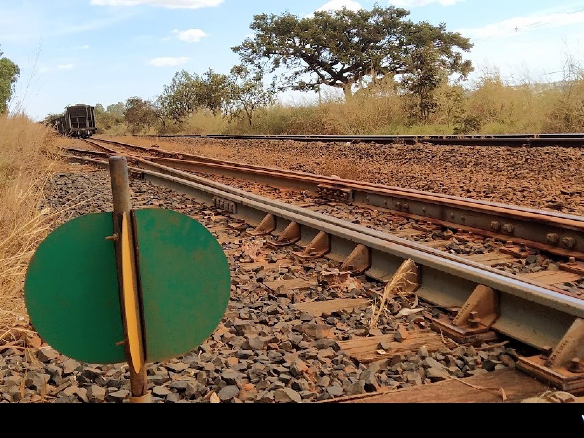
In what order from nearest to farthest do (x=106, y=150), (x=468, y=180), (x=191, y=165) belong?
(x=468, y=180) → (x=191, y=165) → (x=106, y=150)

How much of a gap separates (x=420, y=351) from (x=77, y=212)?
4757mm

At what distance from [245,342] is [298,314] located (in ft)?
1.54

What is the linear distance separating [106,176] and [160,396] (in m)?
8.31

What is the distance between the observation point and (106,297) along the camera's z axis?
1.72 metres

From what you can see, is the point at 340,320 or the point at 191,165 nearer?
the point at 340,320

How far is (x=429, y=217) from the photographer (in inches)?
208

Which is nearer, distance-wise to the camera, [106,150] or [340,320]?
[340,320]

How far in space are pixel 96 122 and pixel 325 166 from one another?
63006 mm

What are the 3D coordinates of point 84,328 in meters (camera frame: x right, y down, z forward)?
(-0.59, 0.31, 1.72)

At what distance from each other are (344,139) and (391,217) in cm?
1046

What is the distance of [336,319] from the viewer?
3.00 meters

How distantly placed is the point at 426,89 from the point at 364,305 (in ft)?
52.9

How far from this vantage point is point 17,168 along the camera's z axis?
900 cm

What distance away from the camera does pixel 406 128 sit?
17624 mm

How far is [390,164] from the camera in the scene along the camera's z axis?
9.80m

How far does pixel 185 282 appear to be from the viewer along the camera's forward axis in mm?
1782

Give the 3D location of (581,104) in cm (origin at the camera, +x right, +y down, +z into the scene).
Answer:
(605, -239, 1261)

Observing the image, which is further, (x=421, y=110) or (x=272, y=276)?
(x=421, y=110)

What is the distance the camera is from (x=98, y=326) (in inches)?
68.0

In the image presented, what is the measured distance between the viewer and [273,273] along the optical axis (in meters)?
3.90

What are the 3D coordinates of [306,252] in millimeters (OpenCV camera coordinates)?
(105, 238, 4312)

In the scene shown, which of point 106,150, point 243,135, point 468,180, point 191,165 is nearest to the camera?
point 468,180
